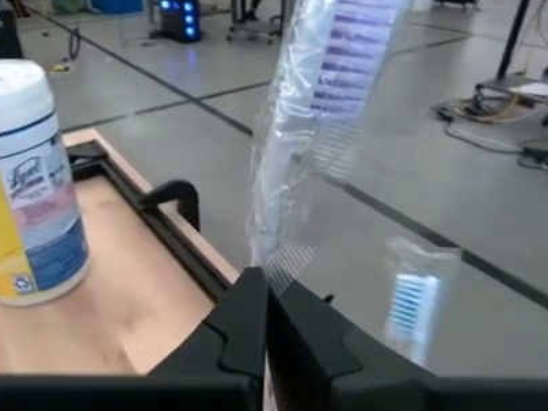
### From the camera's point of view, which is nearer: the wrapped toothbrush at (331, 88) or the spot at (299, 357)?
spot at (299, 357)

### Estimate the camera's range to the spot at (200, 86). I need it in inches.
139.1

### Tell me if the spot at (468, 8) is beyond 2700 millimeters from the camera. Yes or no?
Yes

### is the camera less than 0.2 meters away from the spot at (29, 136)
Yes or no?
No

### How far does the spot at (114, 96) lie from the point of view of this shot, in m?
3.272

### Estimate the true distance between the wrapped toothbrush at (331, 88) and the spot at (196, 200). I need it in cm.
47.8

